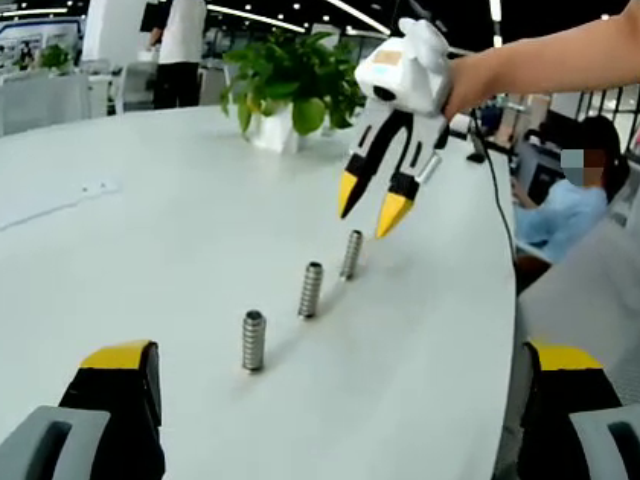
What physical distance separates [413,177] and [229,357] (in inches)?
8.94

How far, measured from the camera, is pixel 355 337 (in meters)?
0.282

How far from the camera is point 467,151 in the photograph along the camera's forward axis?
1.332 m

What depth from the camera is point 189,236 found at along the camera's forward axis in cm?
37.2

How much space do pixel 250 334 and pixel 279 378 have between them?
5.1 centimetres

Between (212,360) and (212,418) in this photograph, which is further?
(212,360)

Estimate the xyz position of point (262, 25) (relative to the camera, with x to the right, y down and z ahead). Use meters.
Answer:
(-1.153, -4.102, 5.143)

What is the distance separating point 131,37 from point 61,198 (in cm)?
576.5

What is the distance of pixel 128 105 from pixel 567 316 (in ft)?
10.958

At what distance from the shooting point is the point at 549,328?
277 millimetres

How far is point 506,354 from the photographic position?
277 mm

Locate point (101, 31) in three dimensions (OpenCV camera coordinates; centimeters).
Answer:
(-372.7, -332.5, 357.5)

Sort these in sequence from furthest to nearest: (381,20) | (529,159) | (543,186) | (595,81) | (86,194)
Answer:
(381,20) > (529,159) > (543,186) > (86,194) > (595,81)

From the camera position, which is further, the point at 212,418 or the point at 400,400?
the point at 400,400

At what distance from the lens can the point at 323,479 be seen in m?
0.162

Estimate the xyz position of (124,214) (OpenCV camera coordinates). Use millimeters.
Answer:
(-268, -29, 381)

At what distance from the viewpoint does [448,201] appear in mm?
651

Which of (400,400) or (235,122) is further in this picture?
(235,122)

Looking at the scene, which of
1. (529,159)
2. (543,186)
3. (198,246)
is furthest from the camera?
(529,159)

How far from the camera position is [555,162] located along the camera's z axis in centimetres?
225.9

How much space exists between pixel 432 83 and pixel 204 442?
325mm

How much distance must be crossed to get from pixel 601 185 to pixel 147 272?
1.259m

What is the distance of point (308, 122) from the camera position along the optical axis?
2.186 feet
